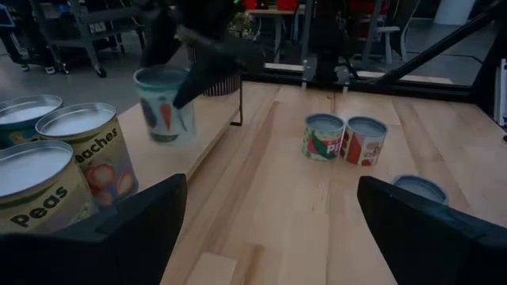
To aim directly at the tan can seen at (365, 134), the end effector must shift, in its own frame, down.
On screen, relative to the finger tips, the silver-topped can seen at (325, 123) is higher.
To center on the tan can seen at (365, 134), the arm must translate right.
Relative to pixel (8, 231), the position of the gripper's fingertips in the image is higher.
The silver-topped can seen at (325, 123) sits 340 millimetres from the gripper's fingertips.
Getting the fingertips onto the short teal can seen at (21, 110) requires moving 246 millimetres to the left, 1 millimetre up and 155 millimetres forward.
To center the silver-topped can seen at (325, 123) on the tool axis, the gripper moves 105 millimetres to the right and 57 millimetres down.
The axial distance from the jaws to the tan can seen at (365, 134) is 274 millimetres.
